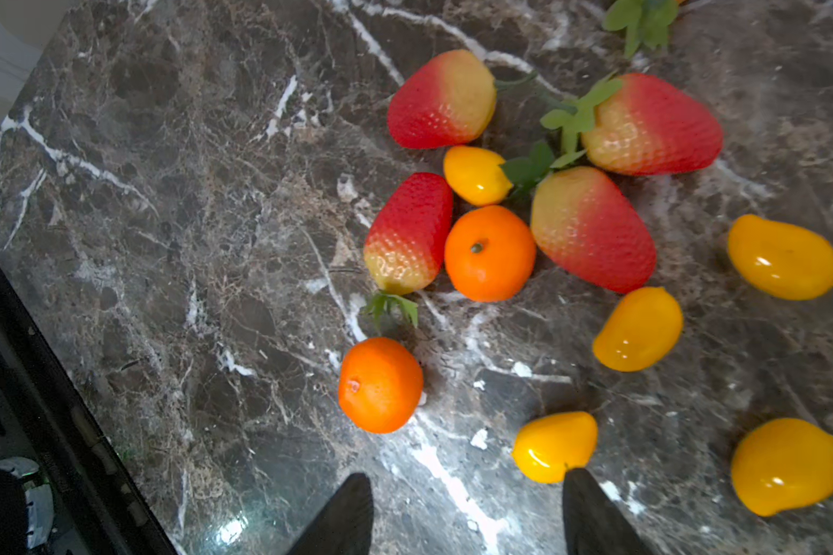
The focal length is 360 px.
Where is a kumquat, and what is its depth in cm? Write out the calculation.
Location: (555, 446)
Edges: (519, 468), (595, 419)
Size in pixels = √((595 - 519)² + (468 - 419)²) = 90 px
Real size ≈ 3.9 cm
Distance from the camera = focal length · real size / size in pixels = 360 · 3.9 / 90 = 15.6 cm
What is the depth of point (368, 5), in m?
0.217
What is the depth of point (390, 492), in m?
0.193
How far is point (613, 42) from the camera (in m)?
0.180
